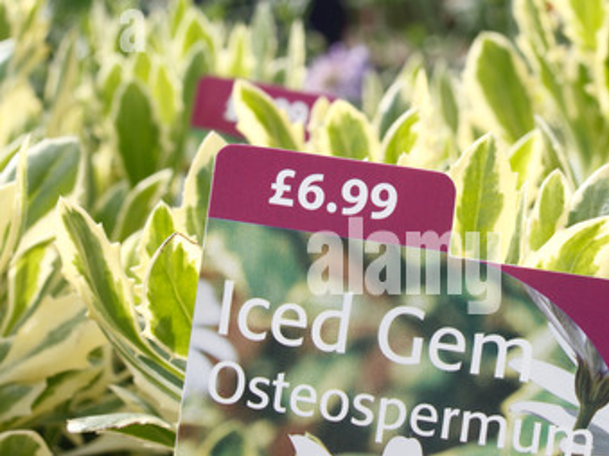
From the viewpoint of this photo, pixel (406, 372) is 30cm away.
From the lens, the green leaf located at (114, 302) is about 32cm away.
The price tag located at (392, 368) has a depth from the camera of 30cm.
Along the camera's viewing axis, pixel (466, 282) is 30cm out.
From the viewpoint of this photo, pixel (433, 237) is 30cm away.
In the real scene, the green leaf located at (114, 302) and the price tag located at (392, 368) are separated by 6cm, point to point.
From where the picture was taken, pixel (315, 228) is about 30cm away.
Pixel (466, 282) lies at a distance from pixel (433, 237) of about 1cm.
